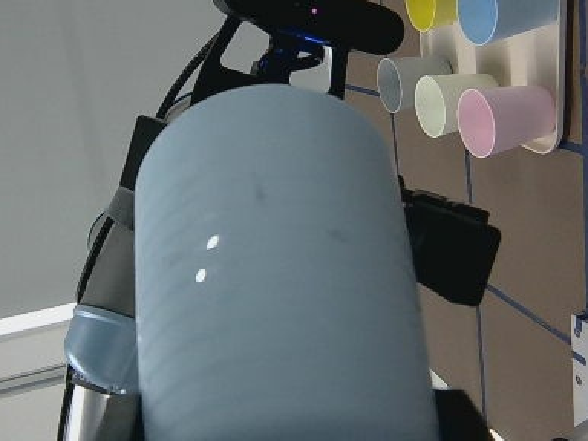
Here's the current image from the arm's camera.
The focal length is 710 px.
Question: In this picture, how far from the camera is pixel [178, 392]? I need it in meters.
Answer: Somewhere near 0.129 m.

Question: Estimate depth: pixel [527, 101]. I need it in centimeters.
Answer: It's roughly 77.9 cm from the lens.

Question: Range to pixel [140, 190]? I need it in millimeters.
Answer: About 173 mm from the camera.

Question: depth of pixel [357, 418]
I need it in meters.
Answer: Roughly 0.122 m from the viewpoint.

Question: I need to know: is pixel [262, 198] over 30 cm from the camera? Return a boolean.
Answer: false

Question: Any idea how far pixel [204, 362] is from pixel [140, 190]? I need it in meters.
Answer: Roughly 0.059 m.

